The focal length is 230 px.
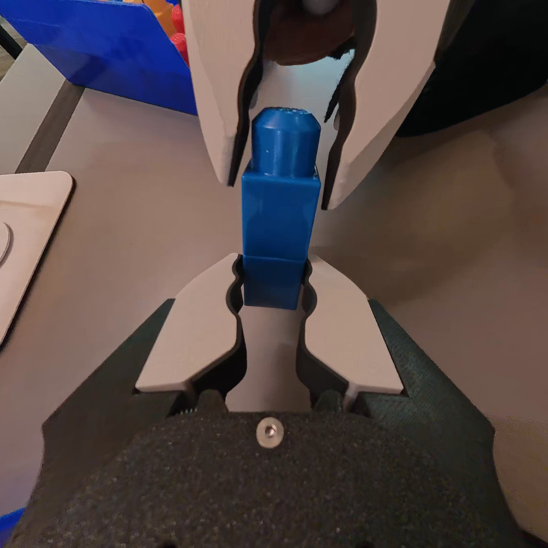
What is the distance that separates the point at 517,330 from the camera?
158 mm

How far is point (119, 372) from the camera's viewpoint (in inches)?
2.51

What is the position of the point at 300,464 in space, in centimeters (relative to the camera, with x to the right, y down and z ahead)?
(0.5, 3.7, 4.5)

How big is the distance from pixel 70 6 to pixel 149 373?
0.359 metres

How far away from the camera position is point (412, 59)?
7.4cm

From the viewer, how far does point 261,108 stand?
274 mm

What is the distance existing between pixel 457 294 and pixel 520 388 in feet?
0.217

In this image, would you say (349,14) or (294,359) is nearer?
(349,14)

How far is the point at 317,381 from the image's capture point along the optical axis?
0.231 feet

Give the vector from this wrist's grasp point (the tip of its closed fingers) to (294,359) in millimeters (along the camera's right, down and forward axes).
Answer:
(16, 74, 30)

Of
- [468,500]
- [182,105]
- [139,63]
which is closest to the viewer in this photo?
[468,500]

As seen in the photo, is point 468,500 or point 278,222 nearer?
point 468,500

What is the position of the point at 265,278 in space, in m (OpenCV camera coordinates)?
(-0.004, 0.003, 0.123)

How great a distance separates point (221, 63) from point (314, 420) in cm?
10.7

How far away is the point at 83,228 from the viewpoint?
0.821 ft

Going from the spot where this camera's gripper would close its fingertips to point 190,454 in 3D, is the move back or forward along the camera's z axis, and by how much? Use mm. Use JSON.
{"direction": "back", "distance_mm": 98}

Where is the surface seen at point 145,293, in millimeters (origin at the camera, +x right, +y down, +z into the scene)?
(-118, 18, 212)

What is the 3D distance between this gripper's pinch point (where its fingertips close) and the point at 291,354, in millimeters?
78

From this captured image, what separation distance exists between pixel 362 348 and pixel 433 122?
25.3 cm

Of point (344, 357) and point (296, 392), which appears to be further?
point (296, 392)

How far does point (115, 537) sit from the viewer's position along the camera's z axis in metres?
0.036

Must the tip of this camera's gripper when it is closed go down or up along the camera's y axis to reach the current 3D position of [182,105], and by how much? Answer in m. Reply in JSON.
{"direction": "up", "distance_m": 0.195}

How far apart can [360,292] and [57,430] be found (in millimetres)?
101

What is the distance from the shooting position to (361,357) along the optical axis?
7.0 centimetres

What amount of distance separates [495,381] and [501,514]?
0.151 m

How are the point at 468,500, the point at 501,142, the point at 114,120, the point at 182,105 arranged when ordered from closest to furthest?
the point at 468,500, the point at 501,142, the point at 182,105, the point at 114,120

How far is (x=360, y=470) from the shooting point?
0.144 ft
